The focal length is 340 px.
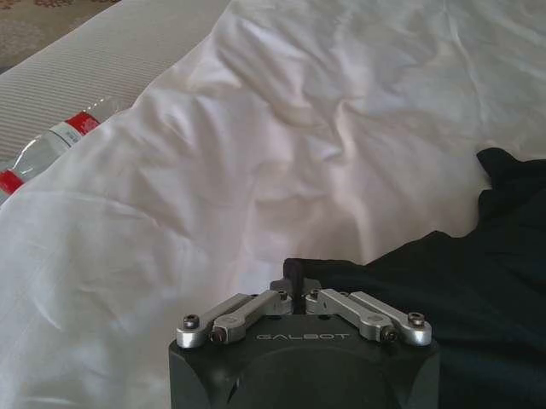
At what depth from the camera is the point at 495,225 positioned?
27.8cm

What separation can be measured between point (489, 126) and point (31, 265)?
1.549ft

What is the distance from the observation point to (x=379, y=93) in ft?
1.39

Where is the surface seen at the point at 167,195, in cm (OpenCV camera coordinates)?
(-8.4, -1.0, 26.7)

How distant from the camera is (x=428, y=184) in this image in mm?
309

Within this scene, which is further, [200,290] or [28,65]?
[28,65]

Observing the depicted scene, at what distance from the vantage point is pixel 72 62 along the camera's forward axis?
0.72 m

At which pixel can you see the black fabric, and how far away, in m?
(444, 290), 0.223 m

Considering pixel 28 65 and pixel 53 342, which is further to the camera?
pixel 28 65

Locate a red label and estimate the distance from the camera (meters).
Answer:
[83, 123], 0.485 meters

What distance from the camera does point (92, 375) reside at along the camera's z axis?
6.65 inches

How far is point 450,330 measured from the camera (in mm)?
208

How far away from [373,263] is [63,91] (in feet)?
2.23

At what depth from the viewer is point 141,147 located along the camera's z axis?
0.29 m

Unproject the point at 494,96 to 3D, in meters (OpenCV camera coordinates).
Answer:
(0.297, -0.150, 0.449)

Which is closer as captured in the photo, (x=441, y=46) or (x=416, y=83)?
(x=416, y=83)

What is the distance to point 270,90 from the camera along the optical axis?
15.81 inches

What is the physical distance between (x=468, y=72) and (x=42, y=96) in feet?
2.41

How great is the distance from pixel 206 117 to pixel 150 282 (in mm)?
187
